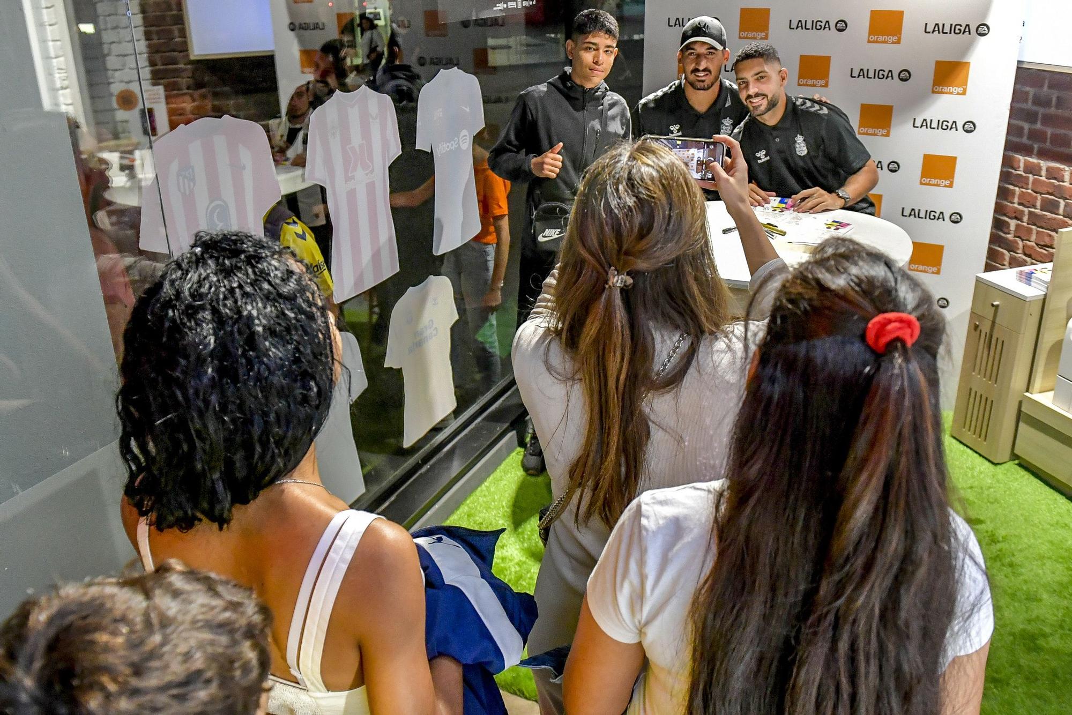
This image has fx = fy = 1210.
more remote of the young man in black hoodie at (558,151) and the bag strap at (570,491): The young man in black hoodie.
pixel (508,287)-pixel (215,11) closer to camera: Pixel (215,11).
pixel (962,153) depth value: 4.14 m.
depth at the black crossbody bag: 4.05 m.
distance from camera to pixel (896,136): 4.25 m.
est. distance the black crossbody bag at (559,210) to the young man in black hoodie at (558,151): 0.19 m.
